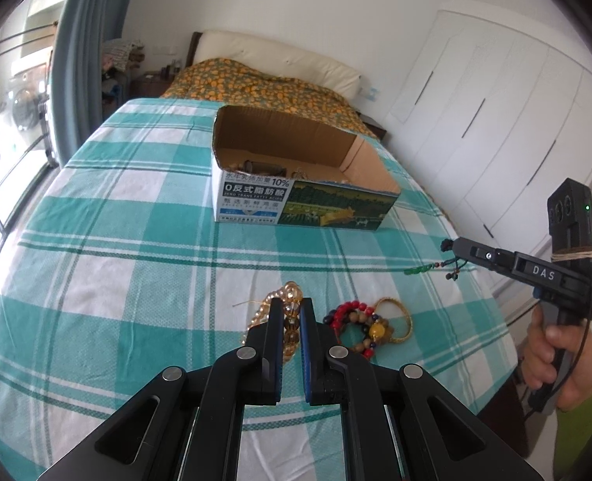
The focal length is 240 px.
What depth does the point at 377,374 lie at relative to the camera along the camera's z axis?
2.83 inches

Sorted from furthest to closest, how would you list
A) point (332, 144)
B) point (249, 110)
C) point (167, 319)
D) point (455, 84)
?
point (455, 84), point (332, 144), point (249, 110), point (167, 319)

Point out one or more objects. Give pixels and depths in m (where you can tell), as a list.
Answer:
- amber bead strand (293, 306)
- gold bangle (399, 321)
- checked bedsheet (135, 297): 0.196 m

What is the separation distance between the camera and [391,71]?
2.145 meters

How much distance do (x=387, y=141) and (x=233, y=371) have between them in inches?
122.09

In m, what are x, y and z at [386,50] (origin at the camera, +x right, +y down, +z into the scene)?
(1.032, -2.125, 1.929)

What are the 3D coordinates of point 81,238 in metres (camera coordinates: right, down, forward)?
(-0.258, -0.003, 0.205)

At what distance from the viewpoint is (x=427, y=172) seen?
211.6 cm

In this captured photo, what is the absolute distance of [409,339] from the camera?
10.77 inches

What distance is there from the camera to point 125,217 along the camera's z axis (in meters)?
0.252

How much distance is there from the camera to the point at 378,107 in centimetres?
252.1

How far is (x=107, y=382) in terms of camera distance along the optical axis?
131 mm

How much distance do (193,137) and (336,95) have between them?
2140 mm

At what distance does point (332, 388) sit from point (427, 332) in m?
0.299

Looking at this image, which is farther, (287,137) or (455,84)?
(455,84)

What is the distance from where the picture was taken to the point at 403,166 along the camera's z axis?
2422 mm

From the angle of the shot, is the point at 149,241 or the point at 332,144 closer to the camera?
the point at 149,241

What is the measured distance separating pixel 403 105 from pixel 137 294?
121.12 inches
